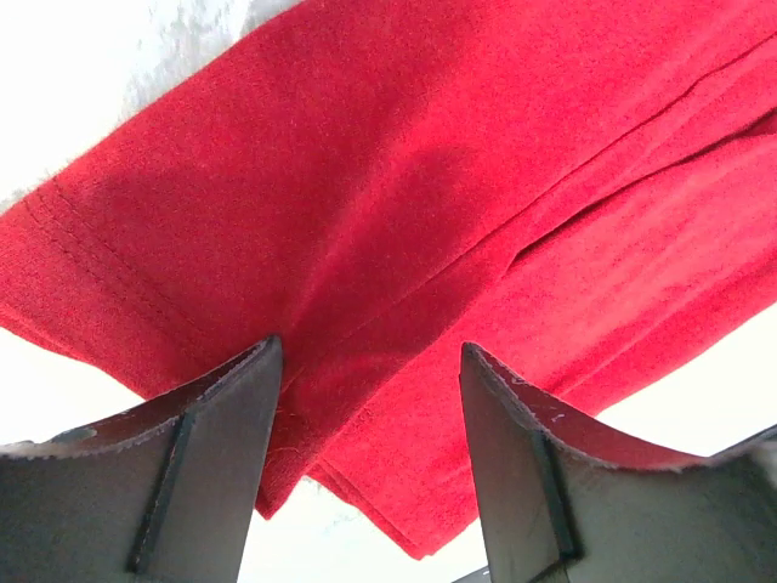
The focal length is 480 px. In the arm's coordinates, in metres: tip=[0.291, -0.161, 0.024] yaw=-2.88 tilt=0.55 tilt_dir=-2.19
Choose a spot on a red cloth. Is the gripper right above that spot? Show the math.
Red cloth: at (392, 181)
Spot straight below the gripper: (352, 328)
Gap right in the image ≈ 0.014 m
Gap up in the image ≈ 0.049 m
Image right, in the arm's axes = (cos(yaw), sin(yaw)) = (cos(-2.88), sin(-2.88)) = (-0.966, -0.259)
Image up, in the arm's axes = (-sin(yaw), cos(yaw)) = (0.259, -0.966)
Move = gap right × image right + gap up × image up = 0.014 × (-0.966, -0.259) + 0.049 × (0.259, -0.966) = (-0.001, -0.051) m
Target = tip + move = (0.291, -0.161) + (-0.001, -0.051) = (0.290, -0.212) m
Distance to move = √((-0.001)² + (-0.051)²) = 0.051 m
Lined up (within 0.02 m)? 0.051 ≥ 0.02, so no
